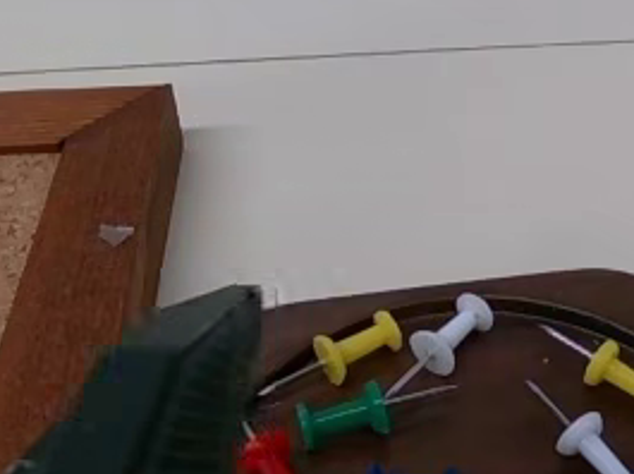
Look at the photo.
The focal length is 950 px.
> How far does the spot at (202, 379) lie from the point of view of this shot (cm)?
8.1 centimeters
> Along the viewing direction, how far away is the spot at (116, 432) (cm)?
6.9 centimeters
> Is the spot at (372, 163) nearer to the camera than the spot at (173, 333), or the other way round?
the spot at (173, 333)
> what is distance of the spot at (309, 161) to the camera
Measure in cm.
20.3 centimeters
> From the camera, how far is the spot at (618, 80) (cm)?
22.0 centimeters
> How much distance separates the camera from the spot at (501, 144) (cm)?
20.5 centimeters
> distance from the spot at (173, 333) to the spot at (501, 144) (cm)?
13.5 centimeters
